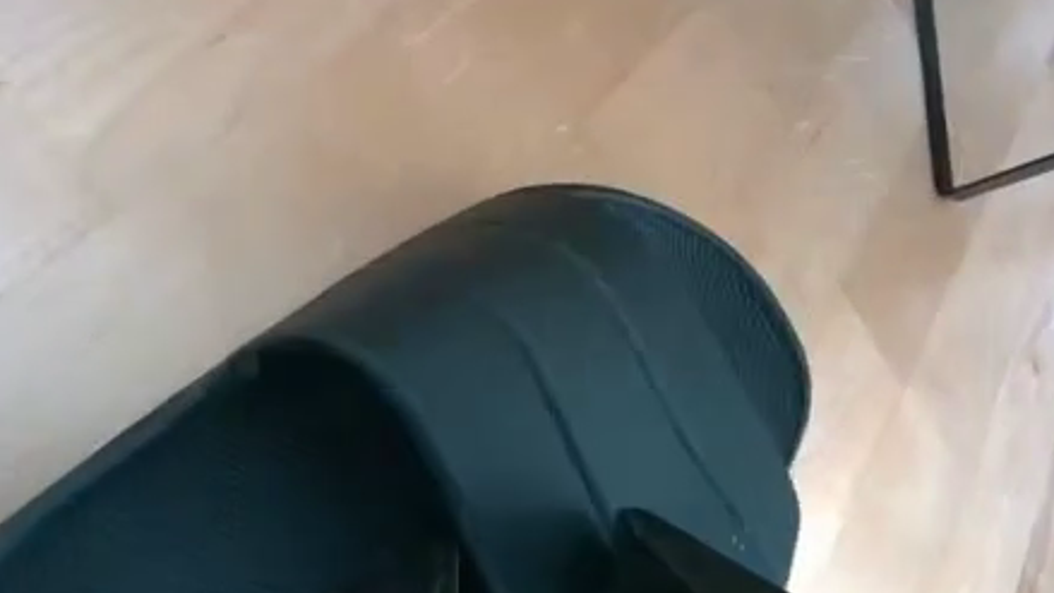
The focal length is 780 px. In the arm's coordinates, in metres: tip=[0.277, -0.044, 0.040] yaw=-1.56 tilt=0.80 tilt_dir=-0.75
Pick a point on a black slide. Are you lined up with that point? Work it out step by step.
Black slide: at (541, 378)
Spot straight below the gripper: (493, 542)
Gap right in the picture ≈ 0.009 m
Gap up in the picture ≈ 0.026 m
Picture right, in the arm's axes = (cos(yaw), sin(yaw)) = (cos(-1.56), sin(-1.56)) = (0.011, -1.000)
Picture up, in the arm's axes = (-sin(yaw), cos(yaw)) = (1.000, 0.011)
Move = gap right × picture right + gap up × picture up = 0.009 × (0.011, -1.000) + 0.026 × (1.000, 0.011) = (0.026, -0.009) m
Goal = tip + move = (0.277, -0.044) + (0.026, -0.009) = (0.303, -0.053) m
Length of the move = √(0.026² + (-0.009)²) = 0.028 m
Lined up (within 0.02 m)? 0.028 ≥ 0.02, so no
